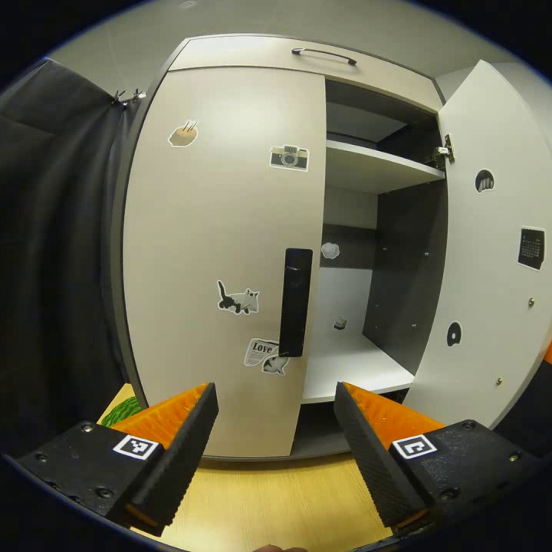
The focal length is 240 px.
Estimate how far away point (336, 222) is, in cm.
58.0
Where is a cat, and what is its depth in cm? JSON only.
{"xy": [241, 303], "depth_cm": 30.0}
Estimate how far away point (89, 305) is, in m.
0.723
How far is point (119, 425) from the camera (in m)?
0.076
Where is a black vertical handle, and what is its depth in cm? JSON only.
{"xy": [298, 255], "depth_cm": 25.9}
